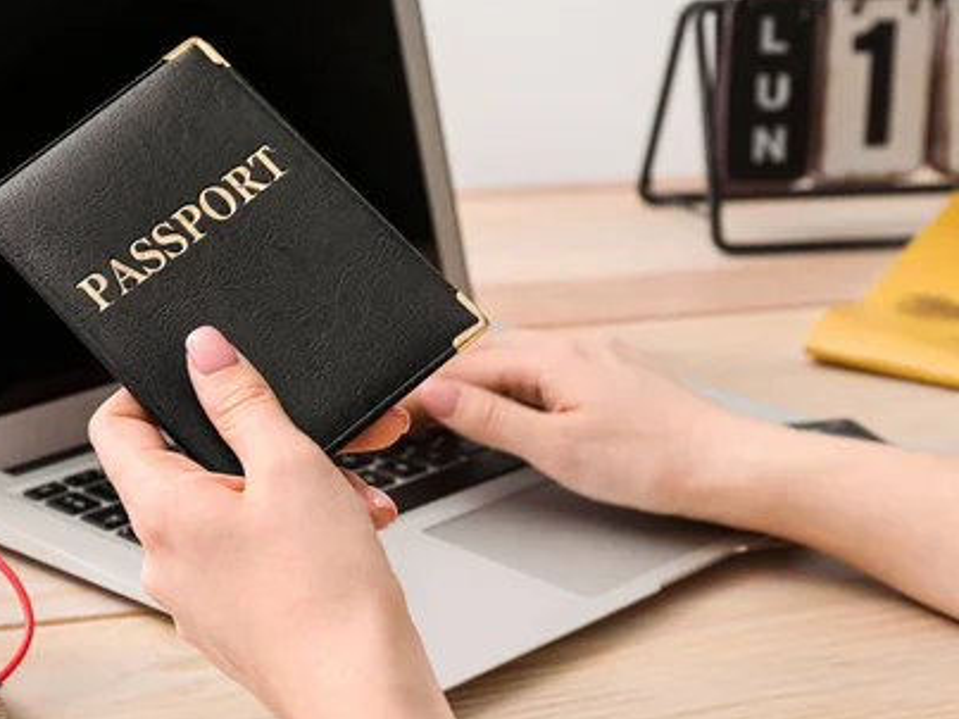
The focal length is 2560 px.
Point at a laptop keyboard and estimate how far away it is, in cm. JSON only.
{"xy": [384, 470], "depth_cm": 100.6}
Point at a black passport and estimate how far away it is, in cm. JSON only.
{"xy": [222, 255], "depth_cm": 81.6}
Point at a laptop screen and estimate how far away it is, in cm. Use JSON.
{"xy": [84, 44], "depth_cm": 104.6}
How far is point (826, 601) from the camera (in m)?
0.92
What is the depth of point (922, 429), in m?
1.07
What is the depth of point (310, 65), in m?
1.11
